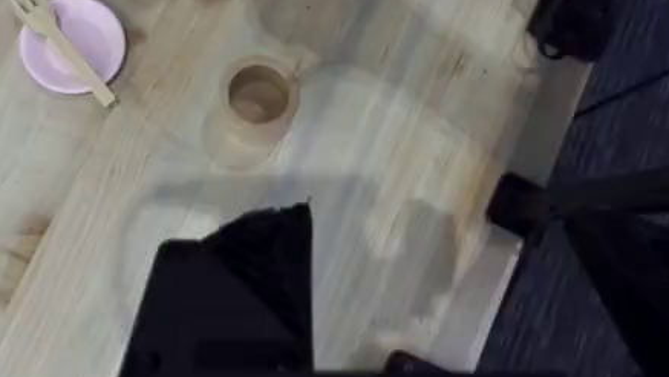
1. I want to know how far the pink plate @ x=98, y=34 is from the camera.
434 millimetres
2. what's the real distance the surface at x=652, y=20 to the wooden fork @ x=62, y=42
1375 millimetres
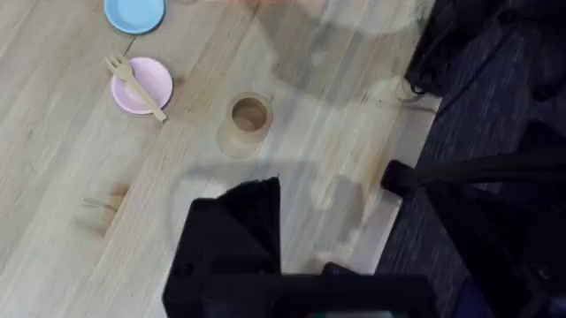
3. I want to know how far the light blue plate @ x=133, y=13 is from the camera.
451 millimetres
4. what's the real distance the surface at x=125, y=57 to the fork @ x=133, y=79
33 millimetres
